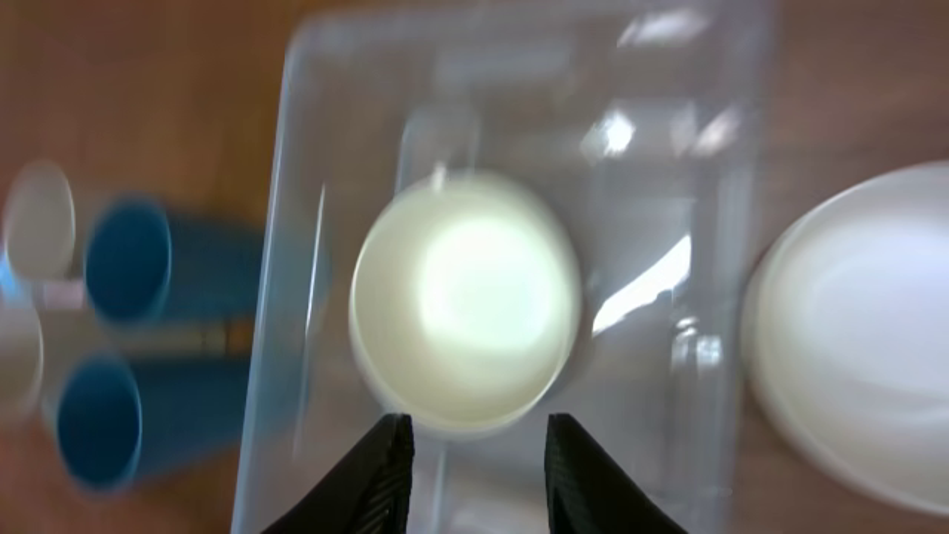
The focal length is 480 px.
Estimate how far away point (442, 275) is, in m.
0.376
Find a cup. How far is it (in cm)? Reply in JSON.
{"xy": [150, 414], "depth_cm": 31.7}
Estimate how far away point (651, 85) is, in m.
0.355
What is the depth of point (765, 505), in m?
0.309
